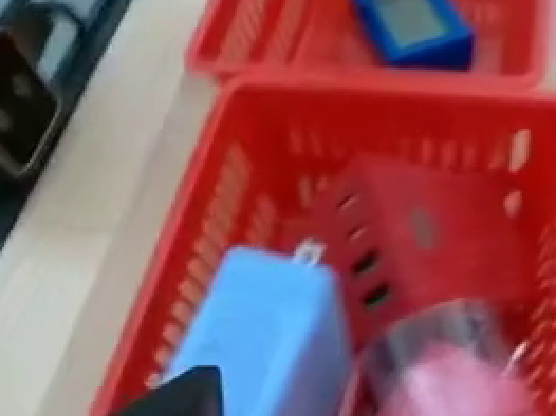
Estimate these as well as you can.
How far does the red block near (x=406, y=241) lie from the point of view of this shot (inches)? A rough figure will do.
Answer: 7 in
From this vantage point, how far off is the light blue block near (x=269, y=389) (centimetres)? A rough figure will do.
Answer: 13 cm
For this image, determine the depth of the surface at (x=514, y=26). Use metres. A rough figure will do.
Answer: 0.27 m
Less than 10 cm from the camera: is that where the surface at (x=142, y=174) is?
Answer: no
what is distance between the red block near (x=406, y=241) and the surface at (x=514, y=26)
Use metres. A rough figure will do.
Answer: 0.13 m
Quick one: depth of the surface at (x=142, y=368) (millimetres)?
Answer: 173 mm
